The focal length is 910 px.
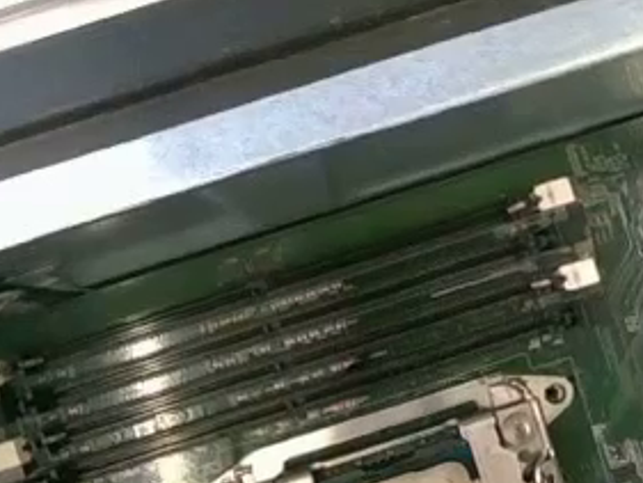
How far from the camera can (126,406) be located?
0.782 ft

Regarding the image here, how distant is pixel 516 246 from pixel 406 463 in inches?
2.47

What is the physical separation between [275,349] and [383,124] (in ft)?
0.500

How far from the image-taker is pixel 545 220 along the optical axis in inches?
9.12

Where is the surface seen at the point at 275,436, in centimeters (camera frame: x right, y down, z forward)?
(-1.2, 5.1, 23.7)

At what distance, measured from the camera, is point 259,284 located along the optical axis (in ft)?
0.782

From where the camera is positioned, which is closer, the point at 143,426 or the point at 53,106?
the point at 53,106

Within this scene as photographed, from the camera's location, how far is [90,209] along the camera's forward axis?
0.302 ft

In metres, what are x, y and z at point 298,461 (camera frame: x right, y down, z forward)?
(-0.006, 0.057, 0.234)

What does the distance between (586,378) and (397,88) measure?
16.4 cm

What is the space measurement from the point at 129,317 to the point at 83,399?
0.024 meters

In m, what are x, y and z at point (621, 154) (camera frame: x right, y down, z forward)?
(0.079, -0.023, 0.236)

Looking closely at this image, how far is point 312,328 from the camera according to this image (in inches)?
9.32

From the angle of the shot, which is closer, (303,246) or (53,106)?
(53,106)

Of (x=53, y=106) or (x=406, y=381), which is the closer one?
(x=53, y=106)

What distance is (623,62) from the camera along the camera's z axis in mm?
94

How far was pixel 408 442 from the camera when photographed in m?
0.231

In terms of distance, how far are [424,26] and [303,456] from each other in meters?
0.164

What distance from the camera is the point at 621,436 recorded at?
23.2 centimetres

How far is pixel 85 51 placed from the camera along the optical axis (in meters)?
0.092

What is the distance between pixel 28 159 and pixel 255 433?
15.6 centimetres
